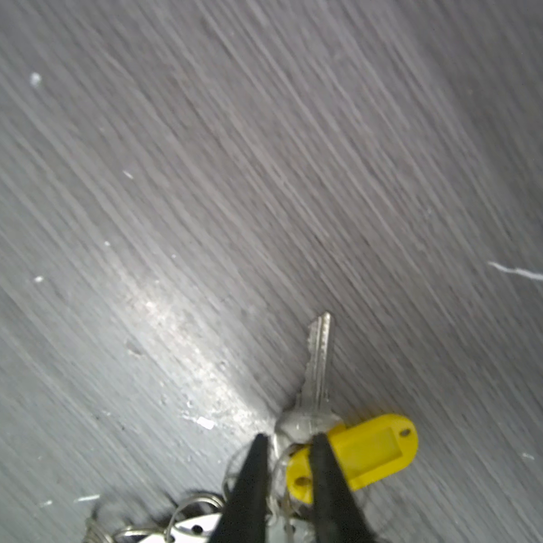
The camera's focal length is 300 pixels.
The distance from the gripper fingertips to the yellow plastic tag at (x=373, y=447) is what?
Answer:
1.2in.
